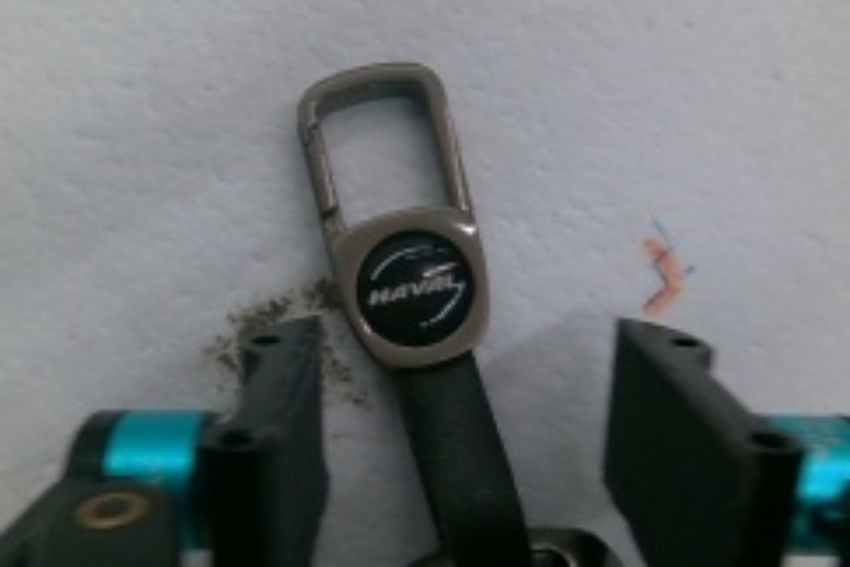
Question: Edge to edge, how wide is the round black badge?
Answer: about 0.016m

